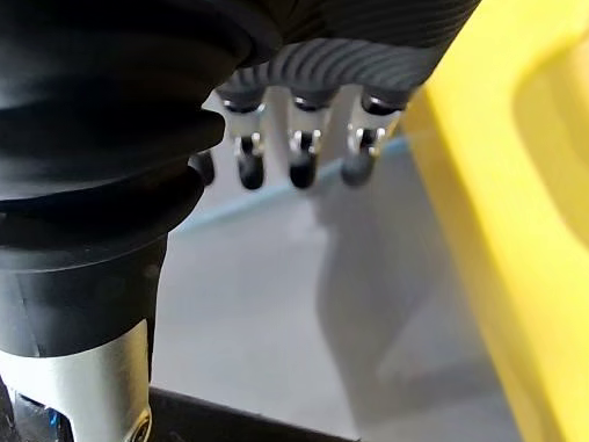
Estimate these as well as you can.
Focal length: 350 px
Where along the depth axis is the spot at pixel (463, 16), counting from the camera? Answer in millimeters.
About 88 mm.
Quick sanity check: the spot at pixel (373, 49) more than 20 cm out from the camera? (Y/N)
N.
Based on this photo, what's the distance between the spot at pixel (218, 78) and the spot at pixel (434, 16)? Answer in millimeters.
About 53 mm.
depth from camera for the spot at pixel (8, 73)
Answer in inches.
About 1.6 in.
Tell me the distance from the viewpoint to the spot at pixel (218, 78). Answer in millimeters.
About 65 mm.
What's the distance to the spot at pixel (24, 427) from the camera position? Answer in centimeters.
About 8.3 cm.
